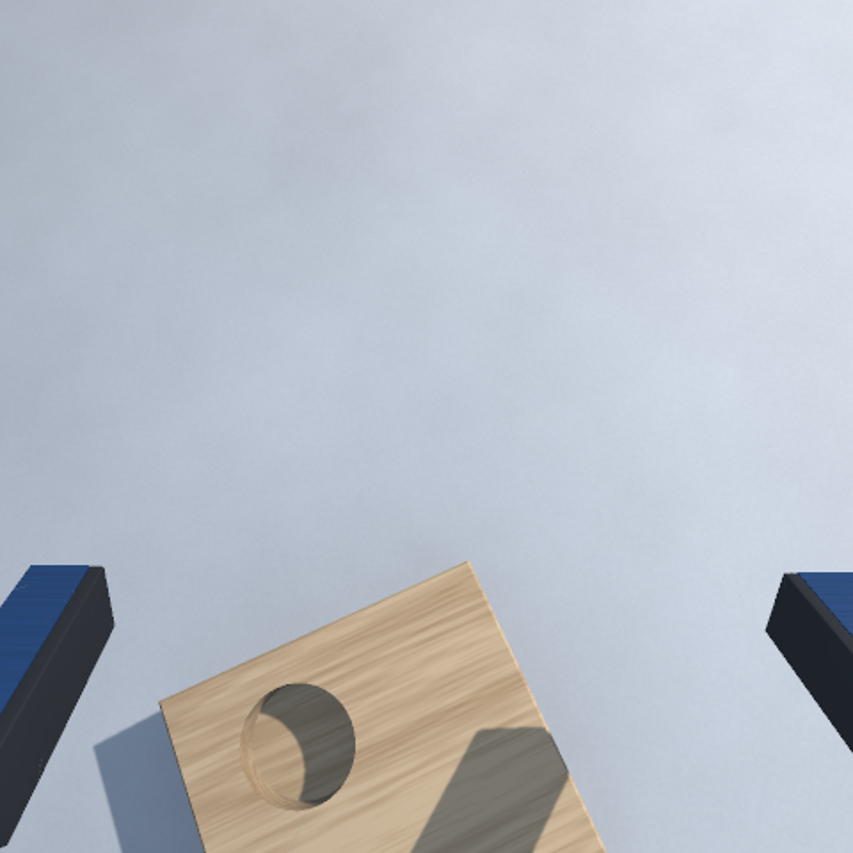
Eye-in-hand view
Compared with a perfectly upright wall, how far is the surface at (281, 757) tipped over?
90°
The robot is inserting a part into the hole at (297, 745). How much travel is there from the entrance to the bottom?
1 cm
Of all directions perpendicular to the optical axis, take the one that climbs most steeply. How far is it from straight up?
72°
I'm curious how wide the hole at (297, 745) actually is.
2 cm
